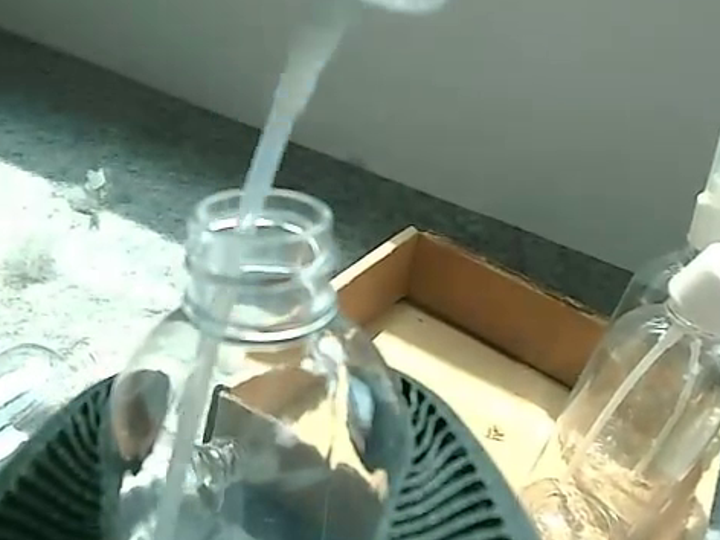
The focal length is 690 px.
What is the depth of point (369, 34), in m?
0.45
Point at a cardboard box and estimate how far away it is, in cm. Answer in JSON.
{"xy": [502, 347], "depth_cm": 33.4}
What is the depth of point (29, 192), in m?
0.39
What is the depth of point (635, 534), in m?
0.25
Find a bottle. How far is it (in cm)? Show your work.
Location: (296, 461)
Edges: (111, 403), (398, 395)
Size in the image = √((398 - 111)² + (403 - 395)²) = 287 px
Real size ≈ 4.4 cm
Depth = focal length · real size / size in the image = 690 · 4.4 / 287 = 10.6 cm
